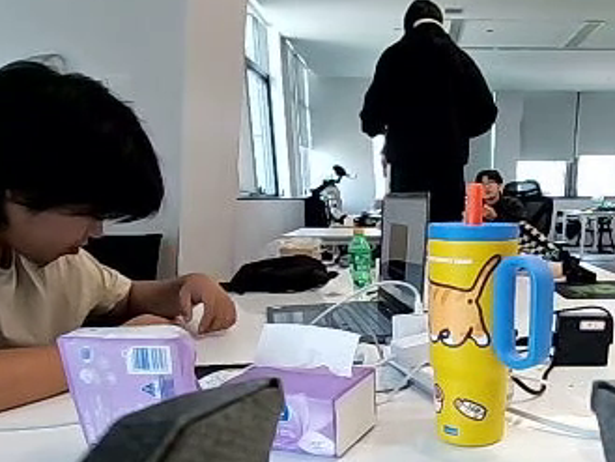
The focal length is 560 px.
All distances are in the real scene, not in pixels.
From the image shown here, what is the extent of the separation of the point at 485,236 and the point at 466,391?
142 mm

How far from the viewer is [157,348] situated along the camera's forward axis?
49.3 cm

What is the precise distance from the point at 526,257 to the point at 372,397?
0.699 ft

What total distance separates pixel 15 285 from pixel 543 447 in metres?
0.789

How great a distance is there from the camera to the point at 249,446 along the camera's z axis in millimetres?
85

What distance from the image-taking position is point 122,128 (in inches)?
34.63

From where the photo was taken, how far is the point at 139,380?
0.498m

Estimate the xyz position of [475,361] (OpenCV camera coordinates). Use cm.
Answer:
(14.7, 11.3, 47.9)

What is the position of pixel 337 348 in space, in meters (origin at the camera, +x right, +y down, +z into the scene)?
(0.026, 0.110, 0.532)

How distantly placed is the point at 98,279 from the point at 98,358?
64.8 cm

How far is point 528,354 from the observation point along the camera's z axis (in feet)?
1.452

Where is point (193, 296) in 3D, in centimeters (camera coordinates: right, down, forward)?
(-19.6, 11.9, 105.6)

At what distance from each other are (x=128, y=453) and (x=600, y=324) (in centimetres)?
76.4

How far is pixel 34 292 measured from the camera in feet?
3.157

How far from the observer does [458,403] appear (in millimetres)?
490

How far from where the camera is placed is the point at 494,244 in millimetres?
475

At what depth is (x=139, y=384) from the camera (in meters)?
0.498

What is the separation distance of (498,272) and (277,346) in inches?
9.10
